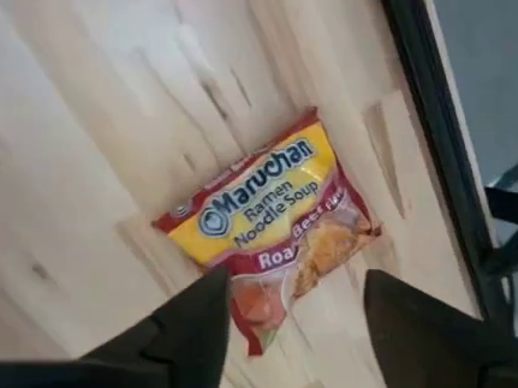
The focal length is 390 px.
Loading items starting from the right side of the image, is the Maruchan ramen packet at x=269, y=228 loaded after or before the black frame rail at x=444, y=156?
after
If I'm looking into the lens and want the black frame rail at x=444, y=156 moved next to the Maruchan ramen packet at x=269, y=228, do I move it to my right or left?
right
